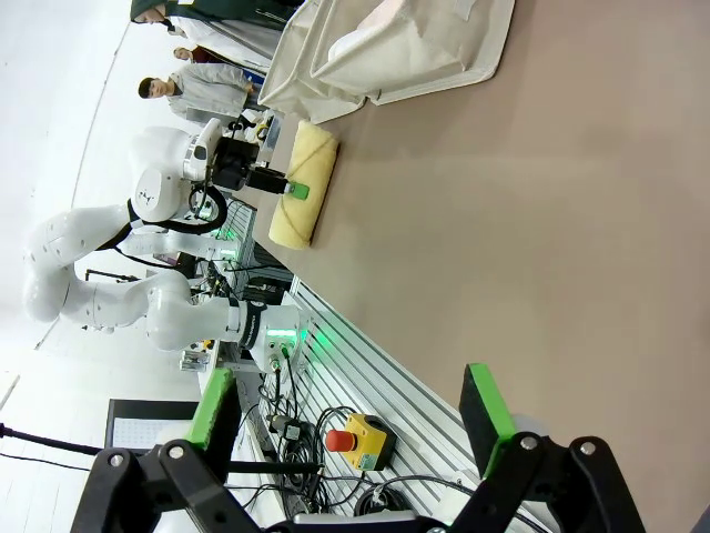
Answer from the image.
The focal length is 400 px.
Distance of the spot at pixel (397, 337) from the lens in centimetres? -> 44.5 cm
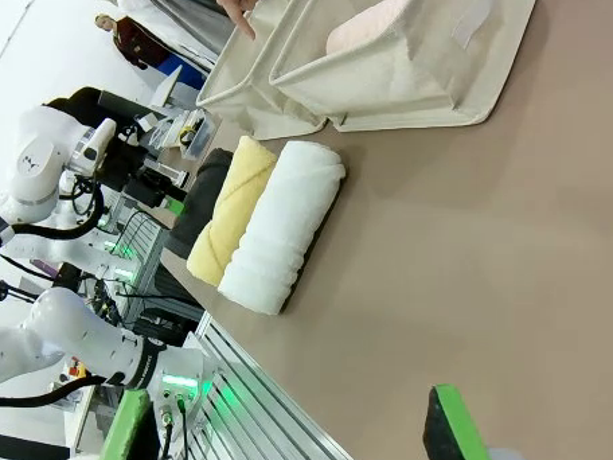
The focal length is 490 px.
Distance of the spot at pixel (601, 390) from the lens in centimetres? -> 24.5 cm
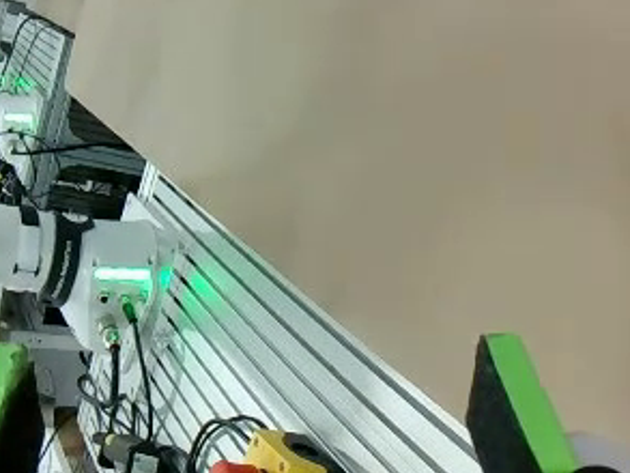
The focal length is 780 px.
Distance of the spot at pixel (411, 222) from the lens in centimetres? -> 40.8 cm
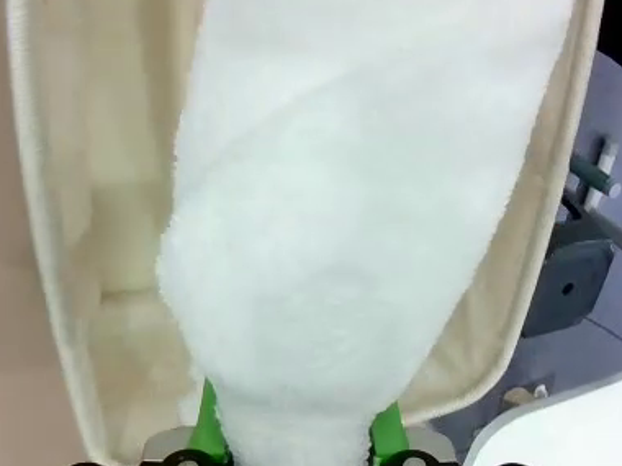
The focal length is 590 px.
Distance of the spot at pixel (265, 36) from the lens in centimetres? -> 10.5 cm
